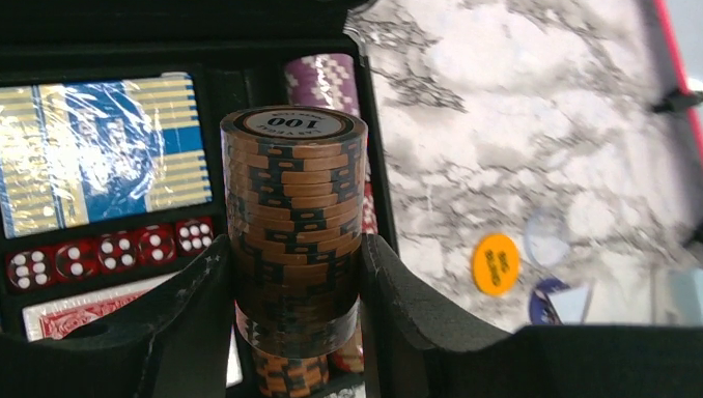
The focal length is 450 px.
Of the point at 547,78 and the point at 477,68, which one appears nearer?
the point at 477,68

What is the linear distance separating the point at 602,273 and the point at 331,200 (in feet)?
1.323

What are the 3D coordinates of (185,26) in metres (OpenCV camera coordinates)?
(-0.080, -0.083, 0.208)

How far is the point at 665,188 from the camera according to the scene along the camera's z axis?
48.3 cm

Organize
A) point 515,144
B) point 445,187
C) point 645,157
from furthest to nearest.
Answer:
point 645,157 → point 515,144 → point 445,187

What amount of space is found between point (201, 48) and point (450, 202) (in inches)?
8.28

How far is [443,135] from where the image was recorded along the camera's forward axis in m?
0.338

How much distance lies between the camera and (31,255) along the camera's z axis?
0.187 m

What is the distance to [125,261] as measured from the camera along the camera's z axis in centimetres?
20.7

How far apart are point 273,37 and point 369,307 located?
0.577 feet

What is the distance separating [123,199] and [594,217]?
1.305 feet

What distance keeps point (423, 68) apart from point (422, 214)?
106 mm

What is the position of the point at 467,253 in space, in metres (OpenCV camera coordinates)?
(0.087, 0.041, 0.349)

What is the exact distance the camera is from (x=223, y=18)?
0.709 feet

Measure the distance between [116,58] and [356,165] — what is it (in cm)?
14.7

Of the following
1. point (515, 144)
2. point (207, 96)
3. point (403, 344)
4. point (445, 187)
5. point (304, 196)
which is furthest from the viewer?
point (515, 144)

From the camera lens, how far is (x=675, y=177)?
492mm

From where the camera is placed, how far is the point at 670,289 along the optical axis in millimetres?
460

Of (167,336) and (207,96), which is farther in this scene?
(207,96)

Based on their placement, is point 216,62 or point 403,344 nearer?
point 403,344

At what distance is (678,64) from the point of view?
1.488 feet

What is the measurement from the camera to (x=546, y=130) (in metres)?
0.393

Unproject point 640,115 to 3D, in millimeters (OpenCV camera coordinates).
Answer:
(288, -84, 462)
